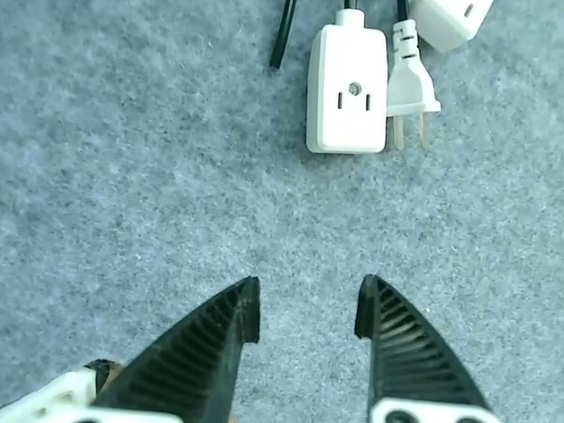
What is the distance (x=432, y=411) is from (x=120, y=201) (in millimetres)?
138

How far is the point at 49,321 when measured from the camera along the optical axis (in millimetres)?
167

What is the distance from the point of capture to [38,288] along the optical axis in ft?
0.542

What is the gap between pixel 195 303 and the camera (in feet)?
0.584

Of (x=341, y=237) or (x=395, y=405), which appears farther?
(x=341, y=237)

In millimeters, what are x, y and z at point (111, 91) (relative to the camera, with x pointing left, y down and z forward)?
(67, -47, 162)

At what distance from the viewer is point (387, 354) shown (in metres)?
0.093

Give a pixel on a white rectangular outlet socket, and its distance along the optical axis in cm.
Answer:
(346, 88), 16.0 cm

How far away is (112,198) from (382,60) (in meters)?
0.122

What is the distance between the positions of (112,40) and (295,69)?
0.073m

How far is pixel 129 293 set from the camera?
17.2cm

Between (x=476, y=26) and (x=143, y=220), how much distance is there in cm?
16.0

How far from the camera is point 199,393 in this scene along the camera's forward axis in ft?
0.271

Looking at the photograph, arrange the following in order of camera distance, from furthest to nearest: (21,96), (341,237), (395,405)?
(341,237) > (21,96) > (395,405)

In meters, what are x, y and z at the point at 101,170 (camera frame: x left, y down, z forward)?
(0.072, -0.016, 0.165)

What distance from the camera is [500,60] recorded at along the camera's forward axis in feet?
0.638

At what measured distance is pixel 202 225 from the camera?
0.176 m

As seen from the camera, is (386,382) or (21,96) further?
(21,96)
